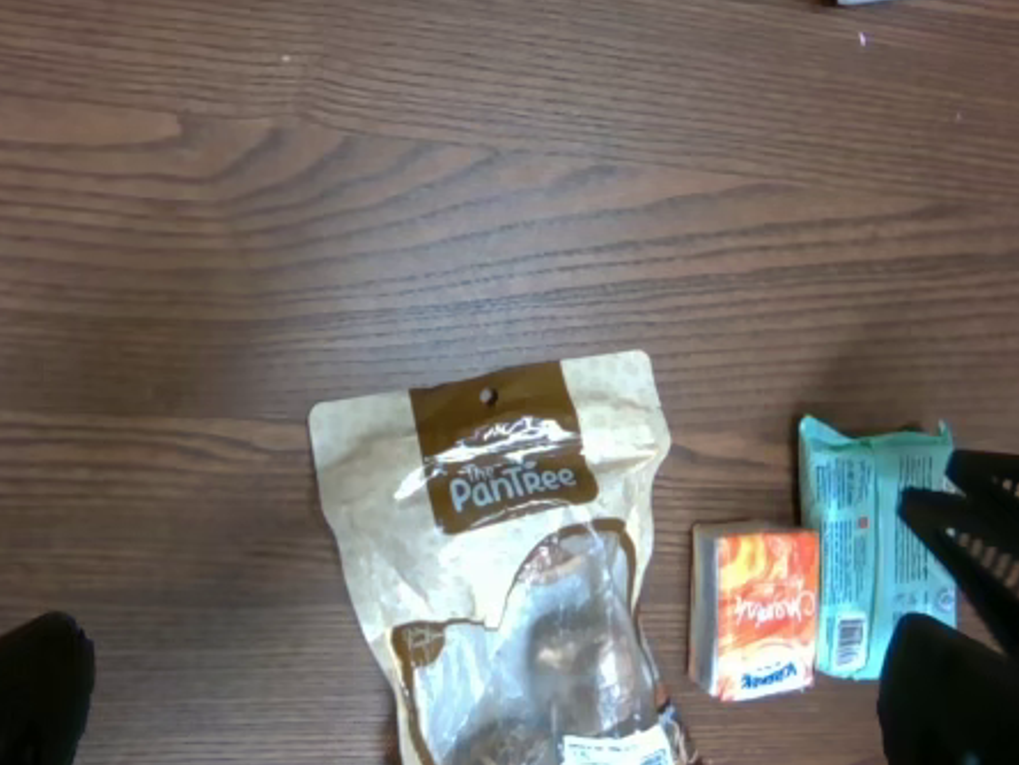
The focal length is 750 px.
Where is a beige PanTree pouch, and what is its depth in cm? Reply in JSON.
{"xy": [483, 472], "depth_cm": 30.7}
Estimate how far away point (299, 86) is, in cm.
30.9
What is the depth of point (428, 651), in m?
0.318
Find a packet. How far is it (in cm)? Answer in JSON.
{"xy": [753, 561], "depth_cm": 33.1}
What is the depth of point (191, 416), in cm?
30.6
